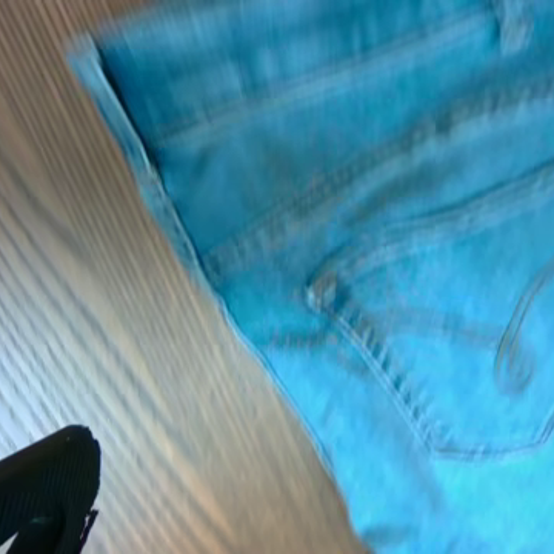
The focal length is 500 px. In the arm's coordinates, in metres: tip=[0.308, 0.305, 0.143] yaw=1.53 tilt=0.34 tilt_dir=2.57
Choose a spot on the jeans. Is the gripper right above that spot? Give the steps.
Jeans: pixel (390, 151)
Going straight down, the gripper lands at: (281, 295)
Gap right in the image ≈ 0.052 m
Gap up in the image ≈ 0.070 m
Image right, in the arm's axes = (cos(yaw), sin(yaw)) = (cos(1.53), sin(1.53)) = (0.041, 0.999)
Image up, in the arm's axes = (-sin(yaw), cos(yaw)) = (-0.999, 0.041)
Move = gap right · image right + gap up · image up = 0.052 · (0.041, 0.999) + 0.070 · (-0.999, 0.041) = (-0.068, 0.055) m
Target = tip + move = (0.308, 0.305) + (-0.068, 0.055) = (0.240, 0.360) m
Distance to move = √((-0.068)² + 0.055²) = 0.087 m
Lined up (within 0.02 m)? 0.087 ≥ 0.02, so no
